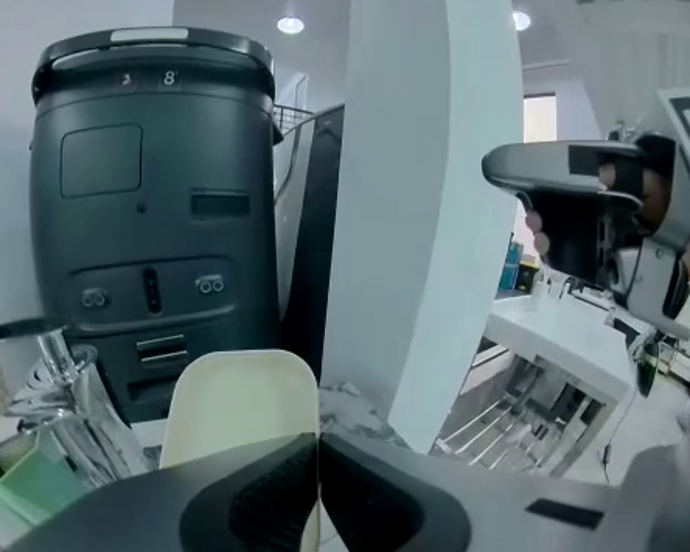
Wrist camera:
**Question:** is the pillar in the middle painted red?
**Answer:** no, it's white

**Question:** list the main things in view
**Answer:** dark machine, cream rounded piece, white pillar, white table, green item, gripper jaws

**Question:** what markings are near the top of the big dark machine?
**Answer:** small light number-like characters

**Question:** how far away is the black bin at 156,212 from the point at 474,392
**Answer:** 1.545 metres

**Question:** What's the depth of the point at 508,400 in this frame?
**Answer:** 1.070 metres

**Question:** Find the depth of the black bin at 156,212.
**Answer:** 0.346 metres

